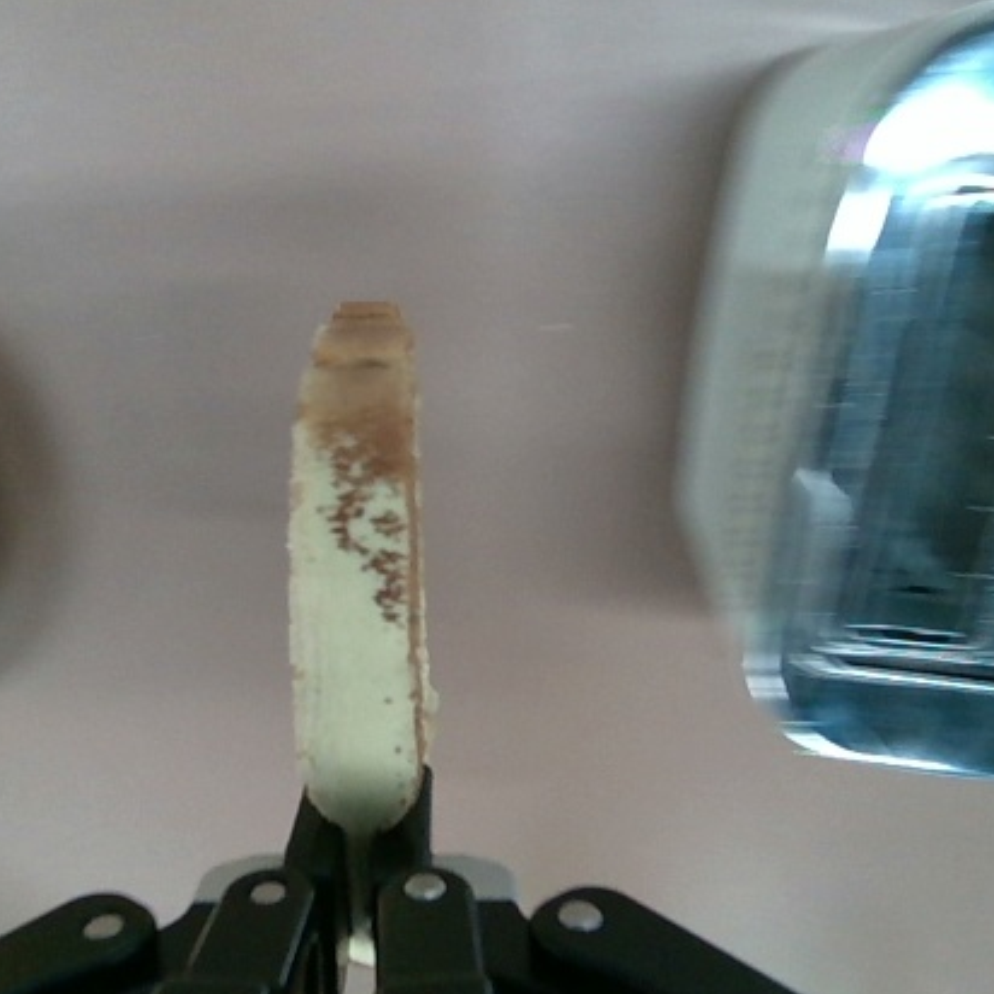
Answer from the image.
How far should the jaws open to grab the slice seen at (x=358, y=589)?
0.7 in

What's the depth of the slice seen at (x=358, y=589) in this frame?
4.9 in

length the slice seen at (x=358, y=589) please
3.4 in

